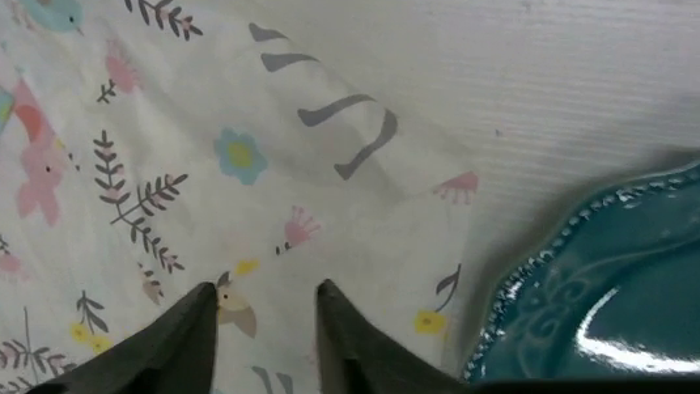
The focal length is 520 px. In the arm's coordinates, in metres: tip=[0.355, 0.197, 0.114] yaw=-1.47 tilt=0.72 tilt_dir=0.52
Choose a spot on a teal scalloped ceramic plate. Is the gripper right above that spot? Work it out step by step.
Teal scalloped ceramic plate: pixel (602, 305)
Going straight down, the gripper lands at: (335, 228)
Error right in the picture ~ 0.104 m
Error up in the picture ~ -0.024 m
Picture right, in the arm's axes = (cos(yaw), sin(yaw)) = (cos(-1.47), sin(-1.47)) = (0.101, -0.995)
Picture up, in the arm's axes = (-sin(yaw), cos(yaw)) = (0.995, 0.101)
Move = error right * picture right + error up * picture up = 0.104 * (0.101, -0.995) + (-0.024) * (0.995, 0.101) = (-0.013, -0.106) m
Target = tip + move = (0.355, 0.197) + (-0.013, -0.106) = (0.342, 0.091) m
Distance to move = sqrt((-0.013)**2 + (-0.106)**2) = 0.107 m
Lined up (within 0.02 m)? 0.107 >= 0.02, so no
